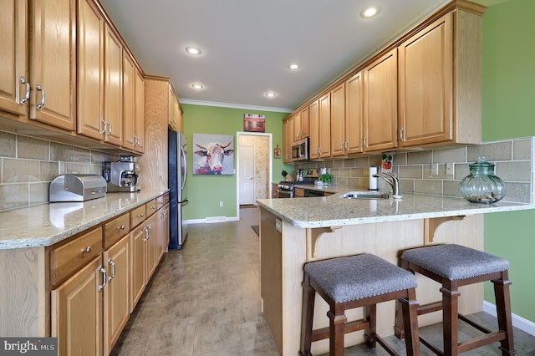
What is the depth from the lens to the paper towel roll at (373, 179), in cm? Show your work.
Edges: (373, 165), (373, 190)
Actual size across the view ≈ 32.1 cm
Apparent size = 190 - 165 = 25 px
Focal length ≈ 210 px
Depth = focal length × actual size / apparent size = 210 × 32.1 / 25 = 269.6 cm
